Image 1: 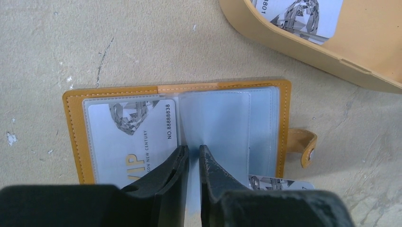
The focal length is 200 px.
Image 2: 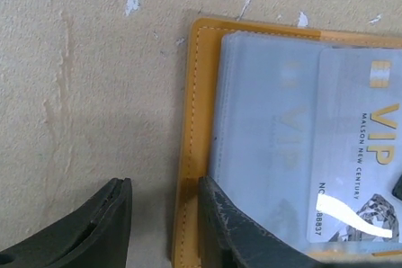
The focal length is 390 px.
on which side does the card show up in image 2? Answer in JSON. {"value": "right"}
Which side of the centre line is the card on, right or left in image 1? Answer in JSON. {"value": "left"}
